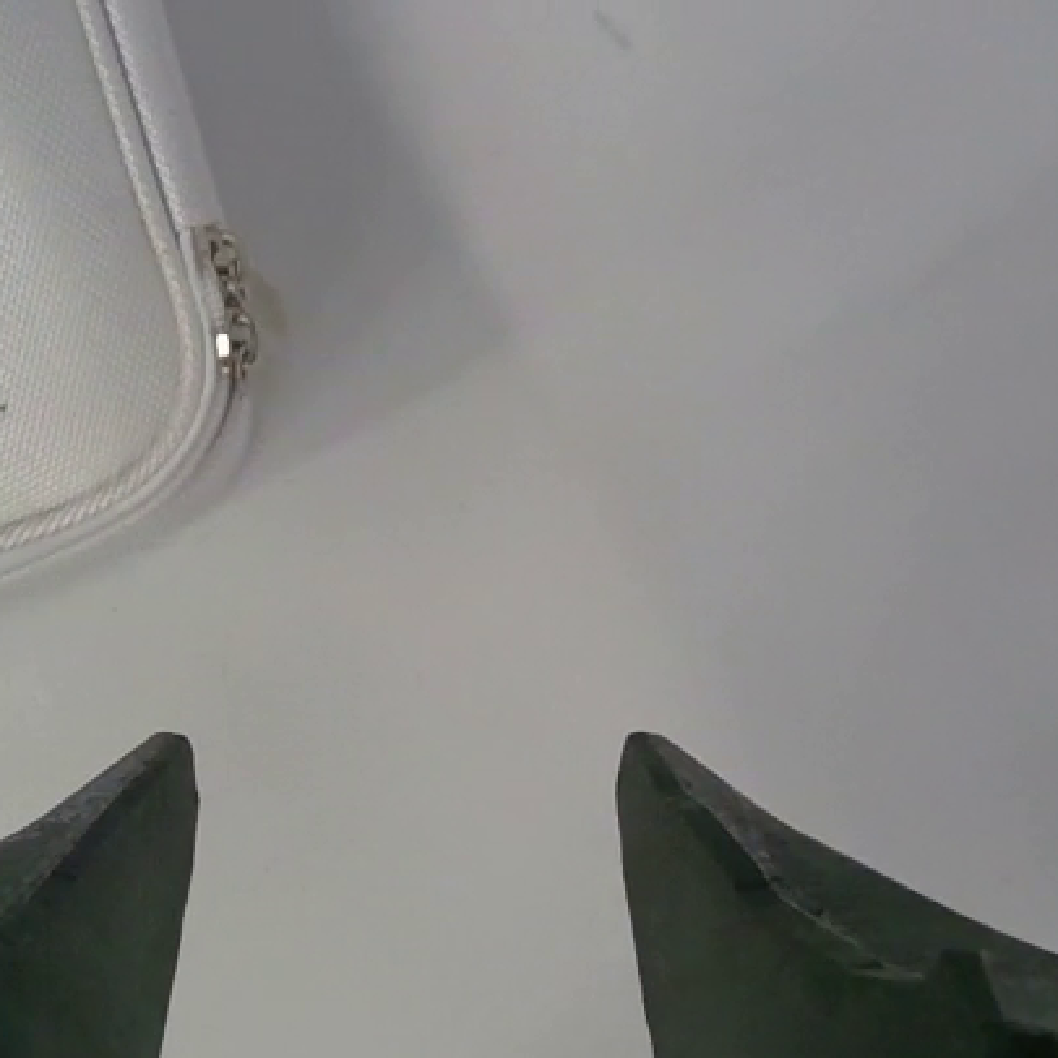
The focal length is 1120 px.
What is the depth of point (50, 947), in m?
0.09
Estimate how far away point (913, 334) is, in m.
0.33
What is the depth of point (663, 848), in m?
0.12
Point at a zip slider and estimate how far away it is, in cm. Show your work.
Pixel: (220, 248)
Edges: (217, 224), (243, 378)
Apparent span = √((243 − 217)² + (378 − 224)²) = 156 px
Real span ≈ 3.0 cm
Distance from the camera = focal length × real span ÷ apparent span = 1120 × 3.0 ÷ 156 = 21.5 cm
